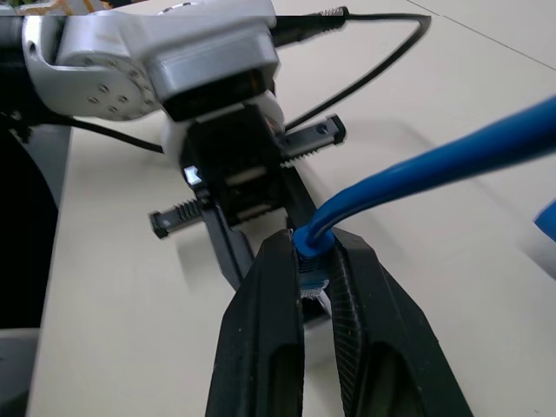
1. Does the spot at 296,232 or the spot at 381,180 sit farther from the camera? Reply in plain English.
Of the spot at 296,232 and the spot at 381,180, the one sitting further away is the spot at 296,232.
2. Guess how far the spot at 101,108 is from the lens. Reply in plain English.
Looking through the camera, the spot at 101,108 is about 0.204m away.
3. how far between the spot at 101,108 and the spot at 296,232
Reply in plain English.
A straight line from the spot at 101,108 to the spot at 296,232 would be 0.174m long.
